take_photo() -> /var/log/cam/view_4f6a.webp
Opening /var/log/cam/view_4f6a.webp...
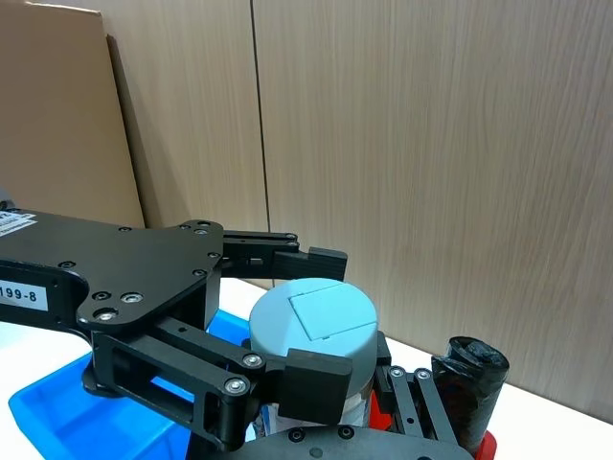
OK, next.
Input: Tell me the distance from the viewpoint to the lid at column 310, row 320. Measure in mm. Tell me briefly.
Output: 121 millimetres, roughly.
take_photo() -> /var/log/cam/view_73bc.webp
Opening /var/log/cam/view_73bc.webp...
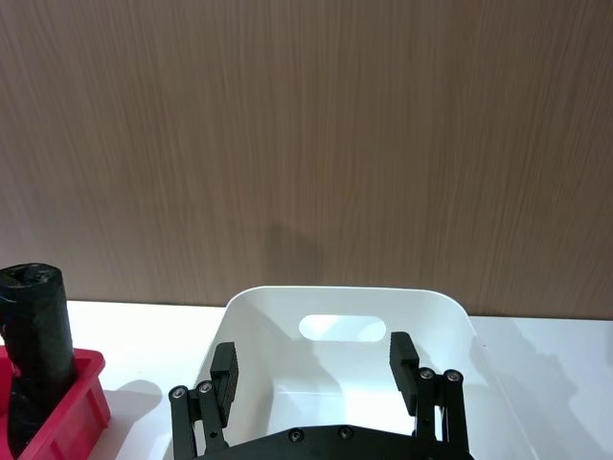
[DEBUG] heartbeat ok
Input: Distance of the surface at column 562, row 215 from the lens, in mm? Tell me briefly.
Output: About 397 millimetres from the camera.
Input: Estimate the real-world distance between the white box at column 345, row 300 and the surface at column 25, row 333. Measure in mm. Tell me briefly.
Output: I'd say 245 millimetres.
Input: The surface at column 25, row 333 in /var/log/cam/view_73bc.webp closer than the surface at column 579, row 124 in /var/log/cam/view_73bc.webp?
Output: Yep.
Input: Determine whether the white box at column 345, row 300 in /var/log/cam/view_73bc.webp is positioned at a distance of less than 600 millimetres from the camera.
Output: Yep.
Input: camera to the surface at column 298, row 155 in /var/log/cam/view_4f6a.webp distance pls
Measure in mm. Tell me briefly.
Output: Looks like 579 millimetres.
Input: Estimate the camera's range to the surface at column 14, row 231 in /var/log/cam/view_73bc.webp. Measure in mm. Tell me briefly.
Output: That's 478 millimetres.
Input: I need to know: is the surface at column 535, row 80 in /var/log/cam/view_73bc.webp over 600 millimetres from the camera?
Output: Nope.
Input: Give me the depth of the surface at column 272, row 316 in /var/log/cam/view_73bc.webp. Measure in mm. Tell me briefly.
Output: Somewhere near 340 millimetres.
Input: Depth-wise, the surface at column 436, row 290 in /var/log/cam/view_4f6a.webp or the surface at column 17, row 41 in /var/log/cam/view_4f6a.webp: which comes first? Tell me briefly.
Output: The nearer one is the surface at column 436, row 290 in /var/log/cam/view_4f6a.webp.
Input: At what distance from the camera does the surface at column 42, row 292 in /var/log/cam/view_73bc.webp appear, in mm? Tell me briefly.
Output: The depth is 265 millimetres.
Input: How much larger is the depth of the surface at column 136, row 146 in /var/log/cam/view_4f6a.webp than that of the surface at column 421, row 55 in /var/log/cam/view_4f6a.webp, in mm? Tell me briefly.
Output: The surface at column 136, row 146 in /var/log/cam/view_4f6a.webp sits 429 millimetres further back.
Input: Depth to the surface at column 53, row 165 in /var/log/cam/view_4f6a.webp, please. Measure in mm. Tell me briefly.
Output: 741 millimetres, roughly.
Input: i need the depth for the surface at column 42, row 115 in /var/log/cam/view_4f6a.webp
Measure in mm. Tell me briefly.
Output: The camera is 708 millimetres from the surface at column 42, row 115 in /var/log/cam/view_4f6a.webp.
